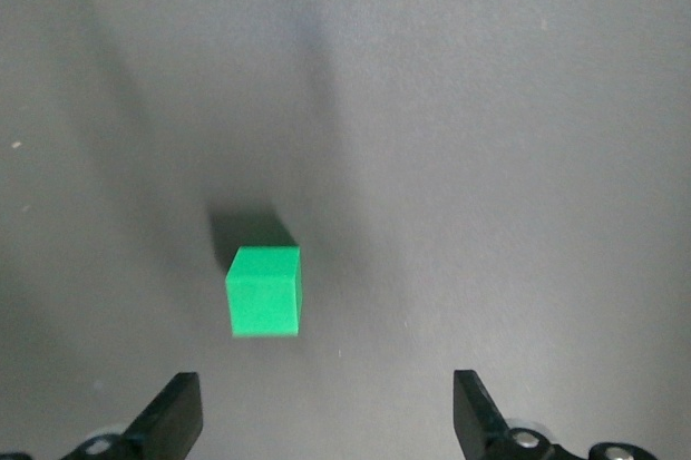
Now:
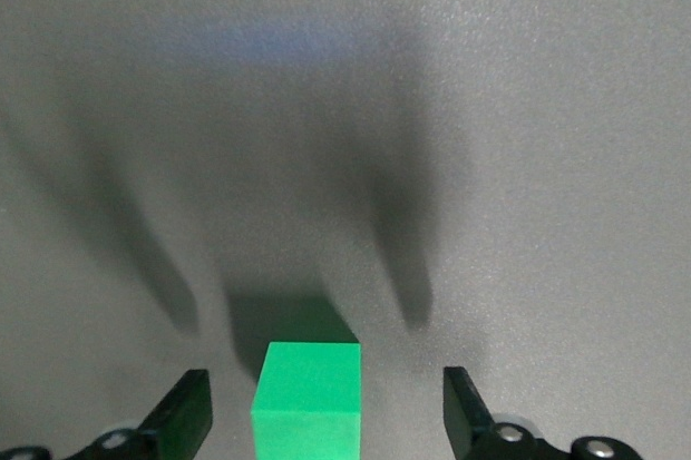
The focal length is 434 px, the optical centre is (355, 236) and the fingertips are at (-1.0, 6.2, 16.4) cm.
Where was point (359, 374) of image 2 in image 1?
[298, 263]
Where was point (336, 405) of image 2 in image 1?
[281, 274]
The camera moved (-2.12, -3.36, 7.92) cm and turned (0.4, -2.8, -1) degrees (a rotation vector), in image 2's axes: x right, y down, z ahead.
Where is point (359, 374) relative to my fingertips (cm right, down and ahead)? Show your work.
In image 1: (298, 263)
Lens distortion: small
With the camera's turn undone = (298, 263) rotated by (-0.4, 2.8, 1) degrees = (319, 265)
Shift in y = 265 - 374 = -109 px
Pixels from centre = 265 - 236 = 29 px
Depth = (focal length * move down - pixels from centre * move ahead) / shift = (434 * (-3.36) - 29 * 7.92) / (-109) = (-1458.24 - 229.68) / (-109) = -1687.92 / (-109) = 15.5 cm
Right of the camera = (x - centre x) * depth / focal length = (359 - 355) * 15.5 / 434 = 0.1 cm
Down from the camera = (y - centre y) * depth / focal length = (374 - 236) * 15.5 / 434 = 4.9 cm
From the fingertips = (right, down, depth) - fingertips = (0.1, 4.9, 15.5) - (-1.0, 6.2, 16.4) = (1.1, -1.3, -0.9) cm
If I closed now, would that point be between the fingertips? maybe
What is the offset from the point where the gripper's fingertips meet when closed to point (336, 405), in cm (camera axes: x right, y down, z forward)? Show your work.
In image 1: (281, 274)
Lens distortion: small
With the camera's turn undone = (281, 274) rotated by (-0.4, 2.8, 1) degrees = (302, 276)
Shift in y = 276 - 405 = -129 px
Pixels from centre = 276 - 236 = 40 px
Depth = (focal length * move down - pixels from centre * move ahead) / shift = (434 * (-3.36) - 40 * 7.92) / (-129) = (-1458.24 - 316.8) / (-129) = -1775.04 / (-129) = 13.8 cm
Right of the camera = (x - centre x) * depth / focal length = (336 - 355) * 13.8 / 434 = -0.6 cm
Down from the camera = (y - centre y) * depth / focal length = (405 - 236) * 13.8 / 434 = 5.4 cm
From the fingertips = (right, down, depth) - fingertips = (-0.6, 5.4, 13.8) - (-1.0, 6.2, 16.4) = (0.4, -0.8, -2.6) cm
If I closed now, would that point be between the fingertips? maybe
